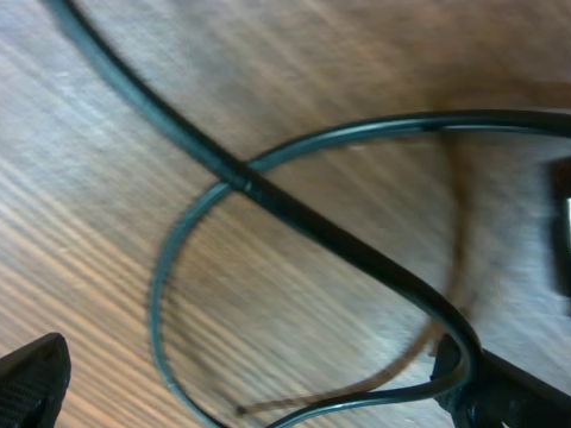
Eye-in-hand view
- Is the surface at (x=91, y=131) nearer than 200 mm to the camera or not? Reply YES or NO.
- YES
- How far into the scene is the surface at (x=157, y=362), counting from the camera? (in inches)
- Close to 5.1 in.
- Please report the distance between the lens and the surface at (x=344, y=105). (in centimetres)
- Around 7.1 cm.
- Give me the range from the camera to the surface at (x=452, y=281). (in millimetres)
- Roughly 87 mm from the viewpoint.
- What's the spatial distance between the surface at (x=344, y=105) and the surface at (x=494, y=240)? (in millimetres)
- roughly 41 mm
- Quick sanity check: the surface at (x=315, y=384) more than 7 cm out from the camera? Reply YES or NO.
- YES
